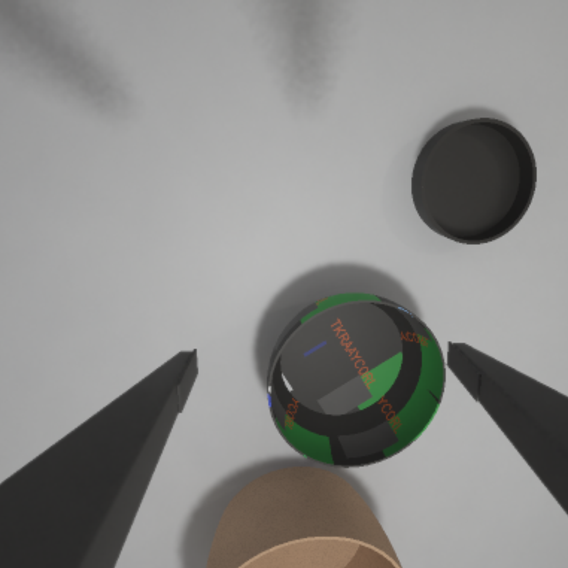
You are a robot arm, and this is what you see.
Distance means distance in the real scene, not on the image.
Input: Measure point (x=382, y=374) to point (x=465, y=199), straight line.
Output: 14.3cm
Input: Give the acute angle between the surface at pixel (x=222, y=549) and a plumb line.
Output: 5°
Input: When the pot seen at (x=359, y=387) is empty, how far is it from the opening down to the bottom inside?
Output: 4.7cm
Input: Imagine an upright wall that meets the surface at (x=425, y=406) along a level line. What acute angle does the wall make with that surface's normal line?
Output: 85°
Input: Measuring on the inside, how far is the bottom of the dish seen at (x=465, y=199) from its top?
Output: 1.6cm
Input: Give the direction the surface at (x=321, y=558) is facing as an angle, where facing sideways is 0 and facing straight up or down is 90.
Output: 90°
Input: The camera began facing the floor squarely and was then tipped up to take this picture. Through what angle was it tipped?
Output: 16°
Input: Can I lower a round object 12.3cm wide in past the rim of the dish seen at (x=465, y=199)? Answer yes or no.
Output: No
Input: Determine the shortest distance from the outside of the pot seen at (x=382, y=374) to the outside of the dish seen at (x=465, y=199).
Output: 5.6cm
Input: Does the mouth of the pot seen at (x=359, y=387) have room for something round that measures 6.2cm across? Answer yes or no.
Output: Yes
